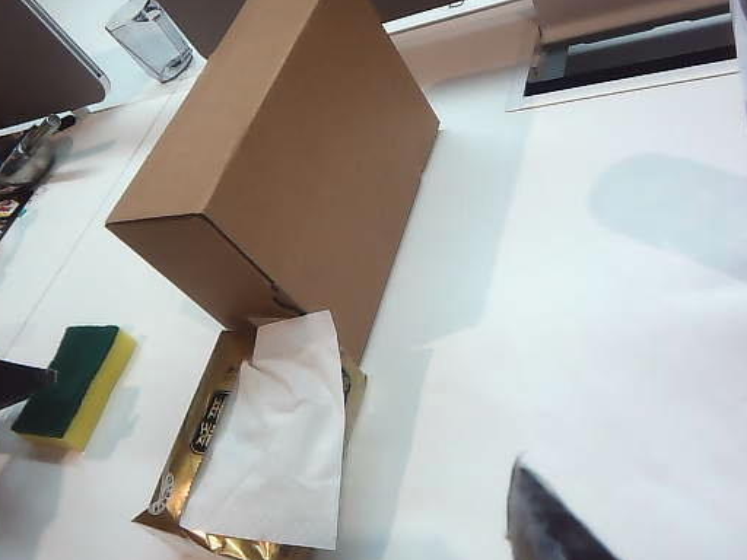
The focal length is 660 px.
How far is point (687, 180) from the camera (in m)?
0.422
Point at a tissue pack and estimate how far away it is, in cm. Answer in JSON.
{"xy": [234, 349], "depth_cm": 44.4}
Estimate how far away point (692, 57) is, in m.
0.486
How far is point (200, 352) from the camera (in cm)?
55.4
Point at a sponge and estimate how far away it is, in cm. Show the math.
Location: (62, 414)
Endpoints: (46, 440), (103, 327)
Span in pixels = √((103 - 46)² + (440 - 327)²) = 127 px
True span ≈ 10.3 cm
Depth = focal length × true span / span in pixels = 660 × 10.3 / 127 = 53.5 cm
